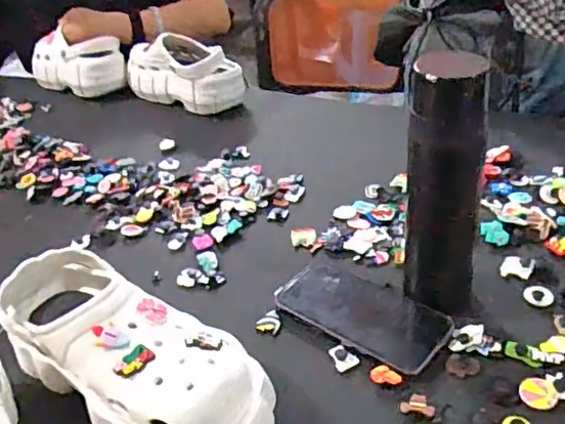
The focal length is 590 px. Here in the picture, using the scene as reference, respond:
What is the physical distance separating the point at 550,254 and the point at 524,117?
0.344 m

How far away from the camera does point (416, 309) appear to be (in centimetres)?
55.5

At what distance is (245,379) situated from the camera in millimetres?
444

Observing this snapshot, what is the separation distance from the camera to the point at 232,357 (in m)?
0.452

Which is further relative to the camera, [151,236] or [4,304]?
[151,236]

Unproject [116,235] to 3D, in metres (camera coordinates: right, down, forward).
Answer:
(-0.203, 0.028, 0.726)

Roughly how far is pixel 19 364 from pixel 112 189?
32.7 cm

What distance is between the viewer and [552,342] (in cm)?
51.7

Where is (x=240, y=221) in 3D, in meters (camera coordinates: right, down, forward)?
(-0.051, 0.012, 0.718)

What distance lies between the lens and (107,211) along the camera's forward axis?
76.4 centimetres

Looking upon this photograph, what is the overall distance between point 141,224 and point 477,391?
1.429 ft

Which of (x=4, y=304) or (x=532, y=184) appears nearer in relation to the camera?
(x=4, y=304)

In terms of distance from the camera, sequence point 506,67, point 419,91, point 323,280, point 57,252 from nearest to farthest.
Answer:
point 419,91 < point 57,252 < point 323,280 < point 506,67

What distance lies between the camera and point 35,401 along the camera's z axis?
1.693 feet

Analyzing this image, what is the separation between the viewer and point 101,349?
443 millimetres

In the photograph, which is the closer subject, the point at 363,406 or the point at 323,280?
the point at 363,406

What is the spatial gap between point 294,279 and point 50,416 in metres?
0.261

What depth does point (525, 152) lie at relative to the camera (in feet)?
2.603

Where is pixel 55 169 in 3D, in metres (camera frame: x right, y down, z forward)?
(-0.329, -0.062, 0.863)

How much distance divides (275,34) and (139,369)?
237.0 cm

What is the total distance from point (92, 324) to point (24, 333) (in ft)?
0.238

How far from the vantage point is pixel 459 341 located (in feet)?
1.716

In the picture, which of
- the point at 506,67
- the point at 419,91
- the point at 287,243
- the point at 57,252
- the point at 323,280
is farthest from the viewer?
the point at 506,67
